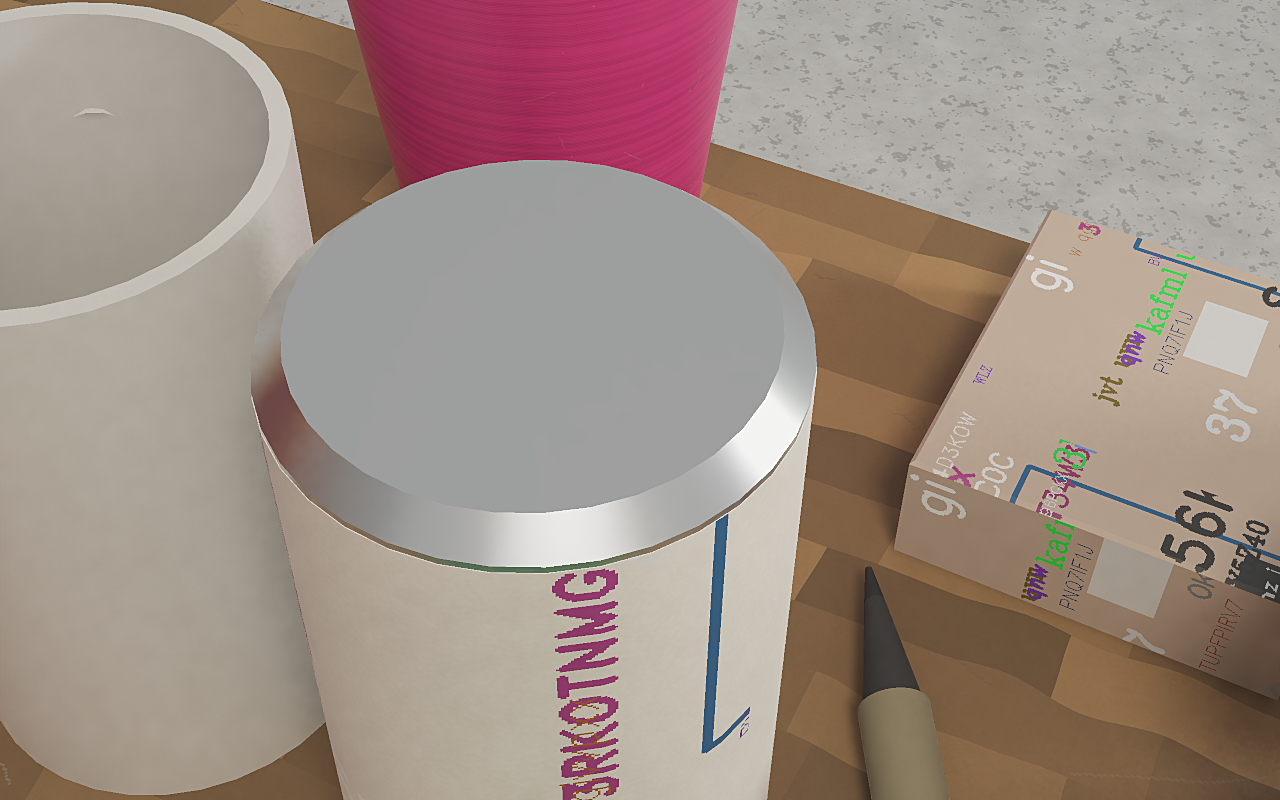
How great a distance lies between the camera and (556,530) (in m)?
0.181

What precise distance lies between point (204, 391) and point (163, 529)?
0.025 metres

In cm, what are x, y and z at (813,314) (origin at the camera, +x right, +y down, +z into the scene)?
(3.8, -1.9, 37.6)

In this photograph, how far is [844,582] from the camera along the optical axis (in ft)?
1.072

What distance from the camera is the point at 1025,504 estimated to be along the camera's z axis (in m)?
0.306

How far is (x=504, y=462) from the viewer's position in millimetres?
185

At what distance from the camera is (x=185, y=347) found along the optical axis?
22.9 cm

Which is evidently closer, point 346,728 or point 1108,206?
point 346,728

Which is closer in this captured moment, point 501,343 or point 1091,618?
point 501,343

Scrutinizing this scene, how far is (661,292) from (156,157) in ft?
0.371

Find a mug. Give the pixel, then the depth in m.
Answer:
[142,401], 0.230 m

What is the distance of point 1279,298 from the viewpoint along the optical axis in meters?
0.342

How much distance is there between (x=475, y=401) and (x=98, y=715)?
0.396 ft

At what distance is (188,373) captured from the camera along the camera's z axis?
0.761ft

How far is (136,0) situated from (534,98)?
0.194 m

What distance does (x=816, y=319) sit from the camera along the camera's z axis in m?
0.375

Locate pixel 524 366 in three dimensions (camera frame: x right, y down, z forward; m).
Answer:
(-0.013, -0.004, 0.195)

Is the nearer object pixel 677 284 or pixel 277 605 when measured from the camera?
pixel 677 284
